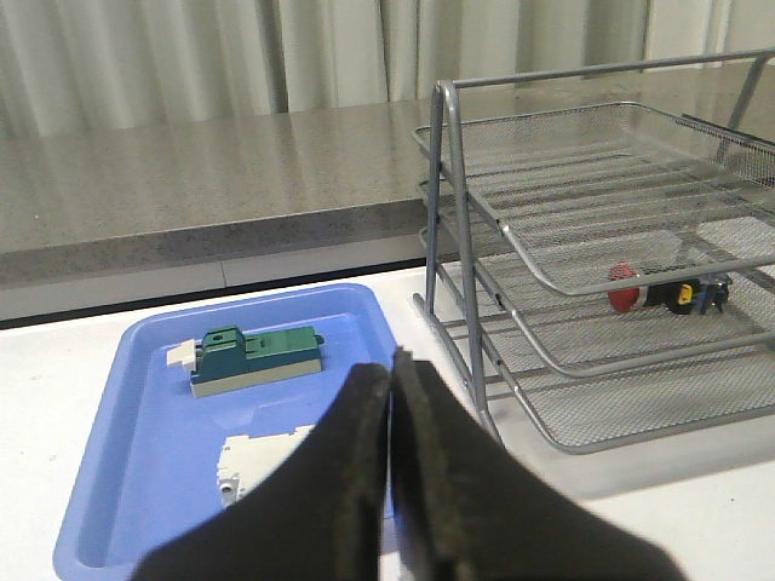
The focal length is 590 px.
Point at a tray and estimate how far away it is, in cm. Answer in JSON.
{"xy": [122, 485], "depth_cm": 45.7}
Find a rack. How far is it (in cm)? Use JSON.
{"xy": [581, 218], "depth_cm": 47.3}
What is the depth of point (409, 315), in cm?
66.2
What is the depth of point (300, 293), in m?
0.66
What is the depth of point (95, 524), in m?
0.41
